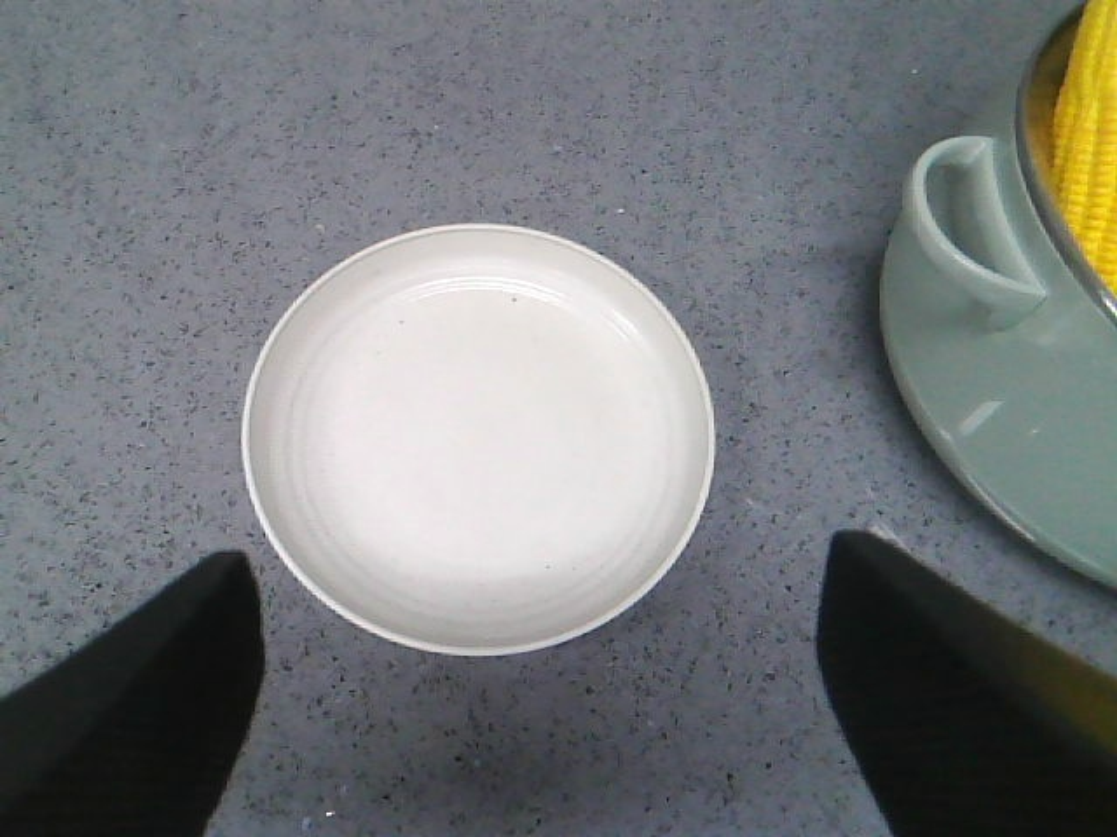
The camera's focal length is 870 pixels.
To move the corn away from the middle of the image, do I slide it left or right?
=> right
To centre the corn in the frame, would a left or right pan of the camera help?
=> right
